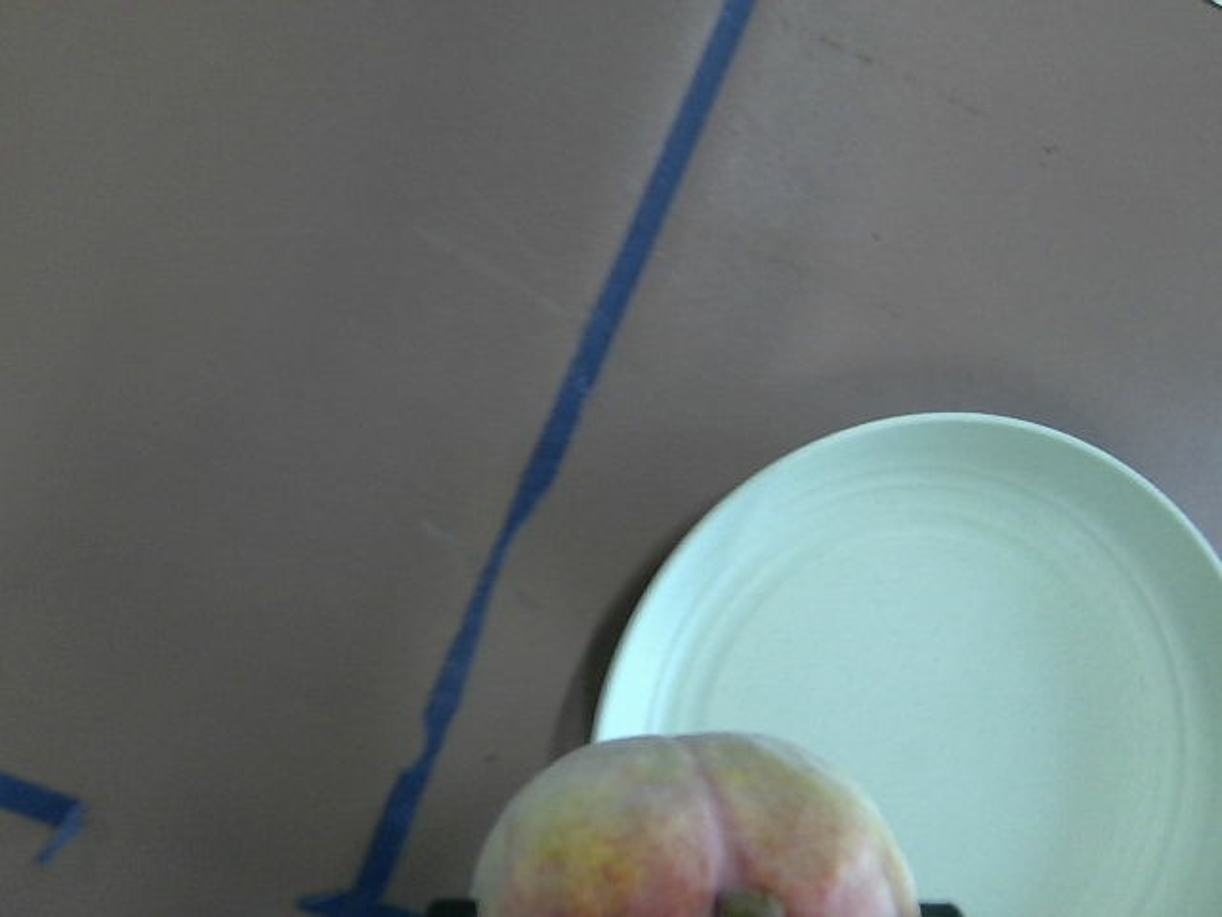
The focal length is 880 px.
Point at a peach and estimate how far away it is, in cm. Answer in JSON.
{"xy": [695, 831], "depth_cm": 13.2}
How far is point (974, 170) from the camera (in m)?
0.295
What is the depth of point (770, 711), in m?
0.271
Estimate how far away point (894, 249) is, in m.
0.290
